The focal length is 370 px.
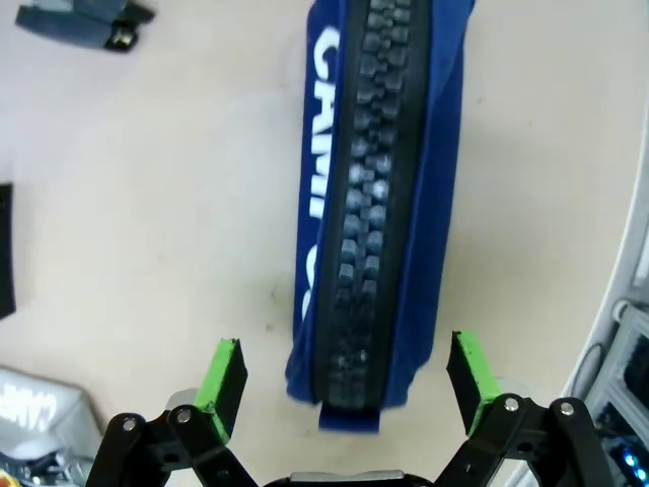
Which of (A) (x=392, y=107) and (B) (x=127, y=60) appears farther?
(B) (x=127, y=60)

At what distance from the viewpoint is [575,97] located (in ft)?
0.574

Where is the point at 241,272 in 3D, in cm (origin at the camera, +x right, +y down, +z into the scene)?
(-5.0, 1.3, 21.9)

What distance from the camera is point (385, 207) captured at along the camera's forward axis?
0.109 metres

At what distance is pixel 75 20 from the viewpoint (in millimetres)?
160

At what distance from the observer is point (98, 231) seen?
22.2 centimetres

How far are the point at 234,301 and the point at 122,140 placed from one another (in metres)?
0.128

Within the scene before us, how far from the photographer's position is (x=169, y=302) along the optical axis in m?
0.230

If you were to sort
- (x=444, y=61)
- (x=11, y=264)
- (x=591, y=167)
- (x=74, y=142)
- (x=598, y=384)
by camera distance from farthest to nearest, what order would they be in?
(x=598, y=384), (x=11, y=264), (x=74, y=142), (x=591, y=167), (x=444, y=61)

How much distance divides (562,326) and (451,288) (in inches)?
3.54

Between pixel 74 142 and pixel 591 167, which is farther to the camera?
pixel 74 142

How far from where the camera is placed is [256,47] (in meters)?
0.185

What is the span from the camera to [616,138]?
17.8 centimetres

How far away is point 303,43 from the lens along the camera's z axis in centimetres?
18.3

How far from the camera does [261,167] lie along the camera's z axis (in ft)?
0.664

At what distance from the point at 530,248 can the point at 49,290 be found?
352mm

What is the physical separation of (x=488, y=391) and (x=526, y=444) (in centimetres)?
2.1

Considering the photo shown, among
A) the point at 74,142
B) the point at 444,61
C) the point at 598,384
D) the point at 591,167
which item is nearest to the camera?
the point at 444,61

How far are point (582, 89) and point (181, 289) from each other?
286 mm

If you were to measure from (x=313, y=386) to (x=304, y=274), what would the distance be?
0.079 metres

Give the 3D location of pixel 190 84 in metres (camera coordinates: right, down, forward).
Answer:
(-0.079, -0.098, 0.193)

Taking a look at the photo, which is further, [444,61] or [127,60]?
[127,60]

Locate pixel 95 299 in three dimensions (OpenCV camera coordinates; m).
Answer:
(-0.169, 0.036, 0.236)
